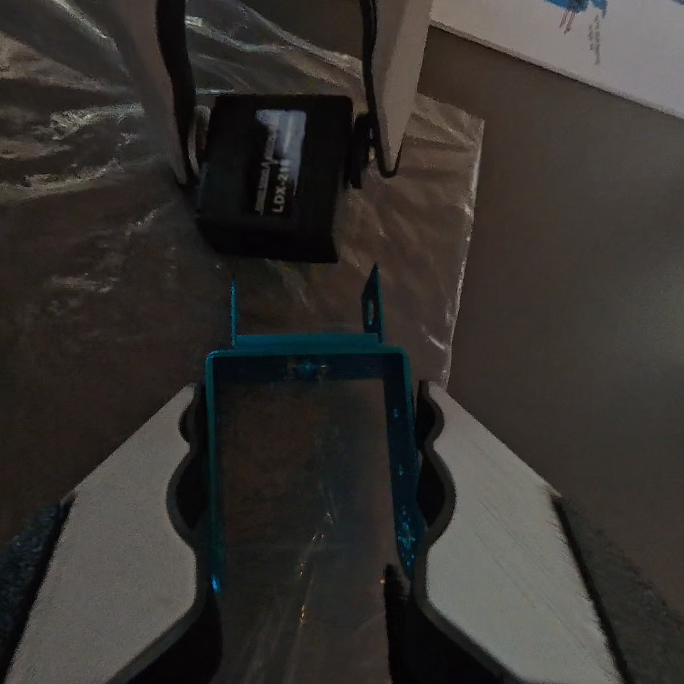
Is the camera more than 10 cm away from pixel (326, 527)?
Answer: Yes.
